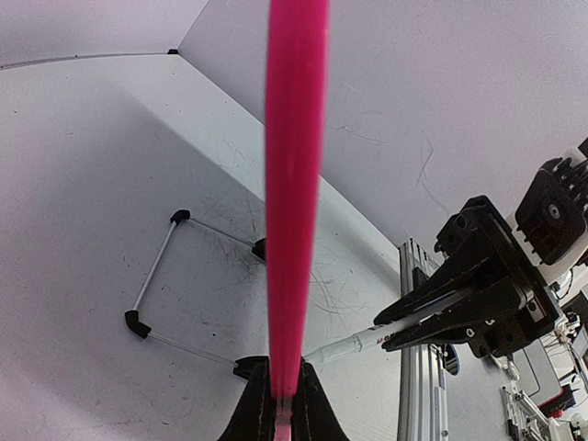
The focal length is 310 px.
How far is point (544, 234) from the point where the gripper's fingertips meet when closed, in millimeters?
131

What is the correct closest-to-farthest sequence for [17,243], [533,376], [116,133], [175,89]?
[17,243] < [116,133] < [175,89] < [533,376]

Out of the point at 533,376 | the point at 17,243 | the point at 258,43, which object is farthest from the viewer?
the point at 533,376

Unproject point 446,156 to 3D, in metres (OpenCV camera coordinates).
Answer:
(0.354, -0.128, 0.621)

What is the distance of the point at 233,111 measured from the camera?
0.623 metres

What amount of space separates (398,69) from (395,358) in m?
0.552

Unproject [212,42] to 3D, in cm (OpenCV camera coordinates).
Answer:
(-17.8, -41.5, 66.3)

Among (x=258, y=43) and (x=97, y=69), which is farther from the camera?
(x=258, y=43)

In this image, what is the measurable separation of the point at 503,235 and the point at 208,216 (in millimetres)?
306

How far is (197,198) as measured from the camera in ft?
1.233

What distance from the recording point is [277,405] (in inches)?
2.82

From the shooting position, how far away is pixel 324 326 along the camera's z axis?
369 mm

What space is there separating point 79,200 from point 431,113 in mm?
646

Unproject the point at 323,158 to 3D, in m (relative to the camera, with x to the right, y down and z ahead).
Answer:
(0.085, -0.128, 0.701)

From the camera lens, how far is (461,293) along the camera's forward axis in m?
0.158

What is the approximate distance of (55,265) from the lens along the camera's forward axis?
20.4 cm

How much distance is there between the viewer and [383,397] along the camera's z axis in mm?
342

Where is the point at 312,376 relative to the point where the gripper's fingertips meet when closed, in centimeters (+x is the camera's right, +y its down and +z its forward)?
(0.7, -0.6, -1.2)

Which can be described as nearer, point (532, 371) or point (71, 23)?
point (71, 23)

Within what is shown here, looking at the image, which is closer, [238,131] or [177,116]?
[177,116]

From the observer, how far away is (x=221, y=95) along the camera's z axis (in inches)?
25.29

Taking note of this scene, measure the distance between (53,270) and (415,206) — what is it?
0.687 m

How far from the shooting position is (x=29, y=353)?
0.149m

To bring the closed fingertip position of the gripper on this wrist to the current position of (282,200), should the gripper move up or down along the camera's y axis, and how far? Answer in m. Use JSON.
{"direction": "up", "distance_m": 0.053}

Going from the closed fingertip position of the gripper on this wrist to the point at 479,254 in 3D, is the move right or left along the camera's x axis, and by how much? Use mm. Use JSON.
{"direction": "right", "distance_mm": 110}

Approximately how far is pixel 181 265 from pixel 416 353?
1.259 feet

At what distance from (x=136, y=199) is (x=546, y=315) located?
36.7cm
